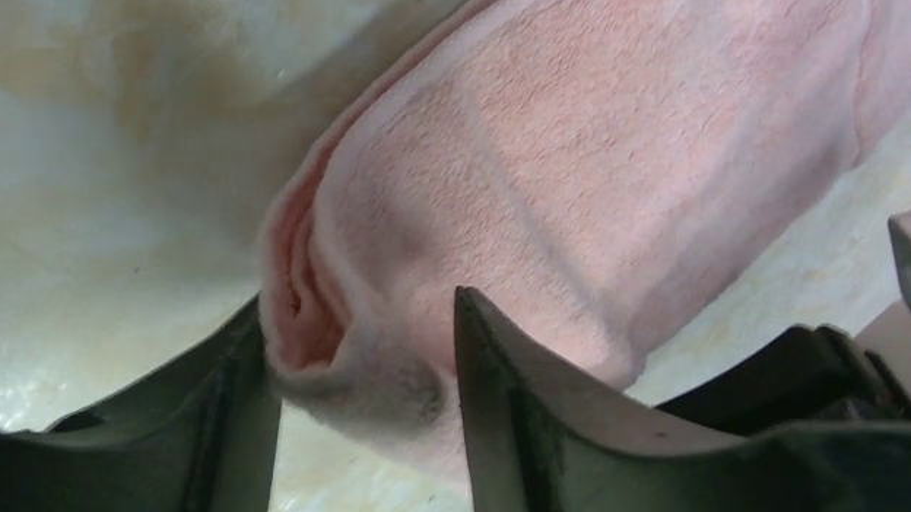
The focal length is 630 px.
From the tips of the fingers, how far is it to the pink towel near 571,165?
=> about 2.9 inches
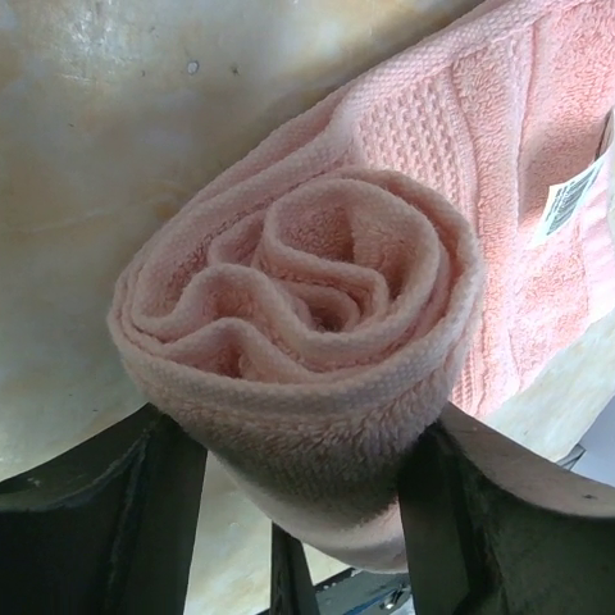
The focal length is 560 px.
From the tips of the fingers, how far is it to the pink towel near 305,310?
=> about 1.9 inches
